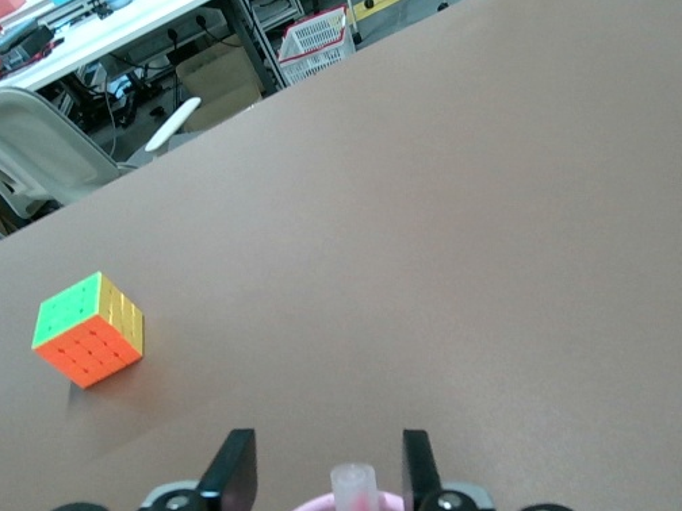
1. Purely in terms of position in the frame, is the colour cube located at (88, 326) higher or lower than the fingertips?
The colour cube located at (88, 326) is higher in the frame.
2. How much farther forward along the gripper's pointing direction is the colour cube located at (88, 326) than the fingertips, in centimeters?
Something like 24.5 cm.
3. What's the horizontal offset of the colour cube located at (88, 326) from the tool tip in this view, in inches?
Roughly 8.0 in to the left.
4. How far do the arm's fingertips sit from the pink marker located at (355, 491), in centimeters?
The pink marker located at (355, 491) is 1.3 cm away.
